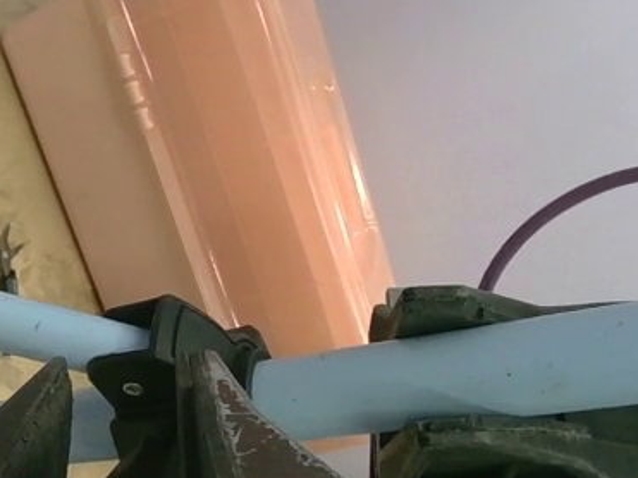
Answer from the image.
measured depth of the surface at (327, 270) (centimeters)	56.0
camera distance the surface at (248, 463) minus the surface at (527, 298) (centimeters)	-67.0
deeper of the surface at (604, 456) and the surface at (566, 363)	surface at (604, 456)
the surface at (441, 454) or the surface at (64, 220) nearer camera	surface at (441, 454)
